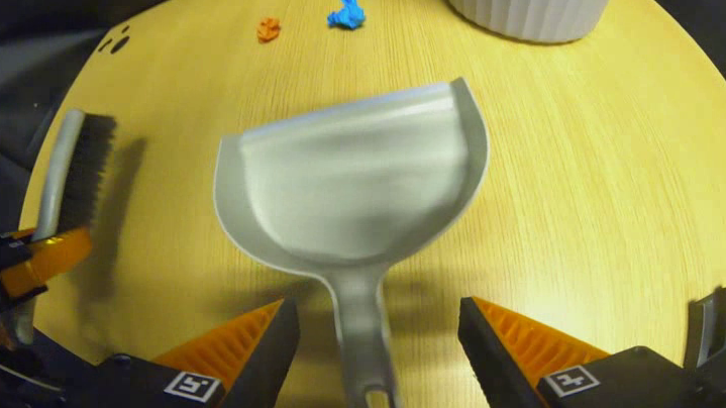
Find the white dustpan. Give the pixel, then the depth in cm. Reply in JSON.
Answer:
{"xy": [353, 181], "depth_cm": 23.4}

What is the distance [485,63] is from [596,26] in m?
0.168

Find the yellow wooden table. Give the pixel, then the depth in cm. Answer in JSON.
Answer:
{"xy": [635, 181], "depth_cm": 18.9}

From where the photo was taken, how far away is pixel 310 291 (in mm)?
220

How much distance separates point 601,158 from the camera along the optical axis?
0.202 meters

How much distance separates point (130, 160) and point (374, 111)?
0.289 meters

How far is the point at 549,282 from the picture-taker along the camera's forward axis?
187mm

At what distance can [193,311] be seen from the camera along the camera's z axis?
232 mm

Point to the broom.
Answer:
(75, 171)

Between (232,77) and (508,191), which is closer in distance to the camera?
(508,191)

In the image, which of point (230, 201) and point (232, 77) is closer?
point (230, 201)

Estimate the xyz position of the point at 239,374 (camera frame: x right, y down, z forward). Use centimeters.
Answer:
(-4.1, 6.6, 8.9)

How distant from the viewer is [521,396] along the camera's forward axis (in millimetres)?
72

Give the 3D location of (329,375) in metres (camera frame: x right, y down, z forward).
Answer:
(-0.024, 0.137, 0.197)

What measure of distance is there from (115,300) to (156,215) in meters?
0.120

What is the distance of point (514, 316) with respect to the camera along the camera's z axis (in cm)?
12.4

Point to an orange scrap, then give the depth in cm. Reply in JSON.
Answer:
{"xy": [269, 29], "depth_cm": 30.7}

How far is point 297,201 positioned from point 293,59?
17.8cm

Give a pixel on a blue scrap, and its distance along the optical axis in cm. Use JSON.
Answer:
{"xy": [346, 13], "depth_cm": 28.0}

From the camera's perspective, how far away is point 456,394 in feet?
0.577

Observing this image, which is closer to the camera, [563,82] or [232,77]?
[563,82]

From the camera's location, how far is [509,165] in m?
0.218
